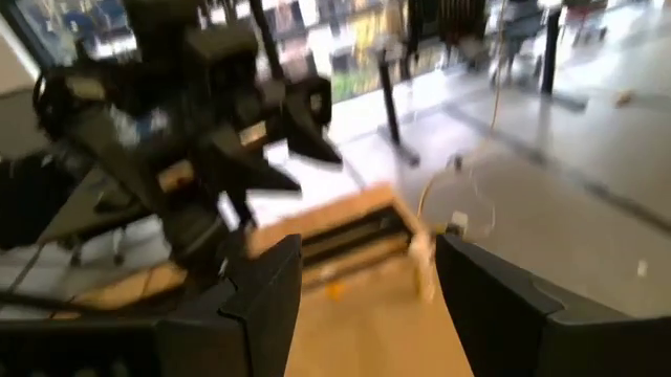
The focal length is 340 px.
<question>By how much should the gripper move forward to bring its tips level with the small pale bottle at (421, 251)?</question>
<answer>18.5 centimeters</answer>
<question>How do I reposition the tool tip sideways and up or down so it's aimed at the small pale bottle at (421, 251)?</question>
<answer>6.6 centimeters right, then 11.4 centimeters down</answer>
